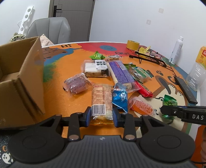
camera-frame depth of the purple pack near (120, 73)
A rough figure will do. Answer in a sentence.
The depth of the purple pack near (120, 73) is 10 inches.

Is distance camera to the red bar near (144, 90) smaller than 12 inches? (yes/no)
Yes.

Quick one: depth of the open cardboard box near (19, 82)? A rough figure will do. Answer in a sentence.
The open cardboard box near (19, 82) sits 3 inches from the camera.

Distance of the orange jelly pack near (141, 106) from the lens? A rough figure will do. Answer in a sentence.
Along the camera's viewing axis, the orange jelly pack near (141, 106) is 7 inches out.

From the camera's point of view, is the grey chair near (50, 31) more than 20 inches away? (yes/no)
Yes.

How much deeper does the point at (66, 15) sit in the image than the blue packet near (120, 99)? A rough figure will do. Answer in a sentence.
The point at (66, 15) is more remote from the camera than the blue packet near (120, 99) by 46 inches.

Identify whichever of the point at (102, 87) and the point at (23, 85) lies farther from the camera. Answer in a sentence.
Between the point at (23, 85) and the point at (102, 87), the one that lies farther from the camera is the point at (102, 87).

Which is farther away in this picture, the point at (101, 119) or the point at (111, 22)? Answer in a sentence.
Comparing the point at (101, 119) with the point at (111, 22), the object at greater depth is the point at (111, 22).

